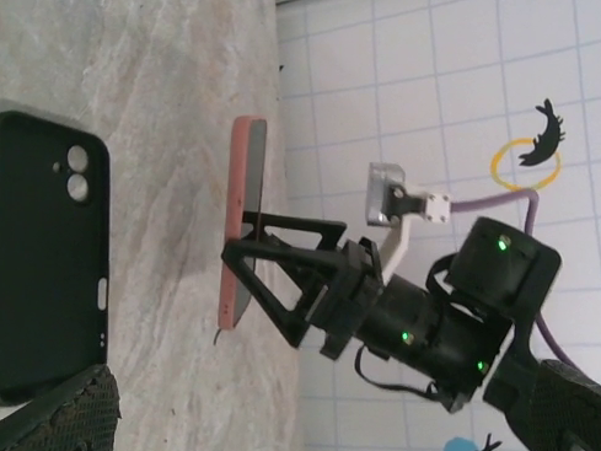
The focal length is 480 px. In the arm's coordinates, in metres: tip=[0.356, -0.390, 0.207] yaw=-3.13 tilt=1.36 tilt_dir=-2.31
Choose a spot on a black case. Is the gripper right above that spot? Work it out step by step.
Black case: at (47, 269)
Going straight down, the gripper lands: left of the image
Offset right in the image ~ 0.102 m
Offset up in the image ~ 0.061 m
Image right, in the arm's axes = (cos(yaw), sin(yaw)) = (cos(-3.13), sin(-3.13)) = (-1.000, -0.012)
Image up, in the arm's axes = (-sin(yaw), cos(yaw)) = (0.012, -1.000)
Move = offset right * image right + offset up * image up = 0.102 * (-1.000, -0.012) + 0.061 * (0.012, -1.000) = (-0.101, -0.062) m
Goal = tip + move = (0.356, -0.390) + (-0.101, -0.062) = (0.255, -0.452) m
Length of the move = sqrt((-0.101)**2 + (-0.062)**2) = 0.119 m
Lined up (within 0.02 m)? 0.119 >= 0.02, so no
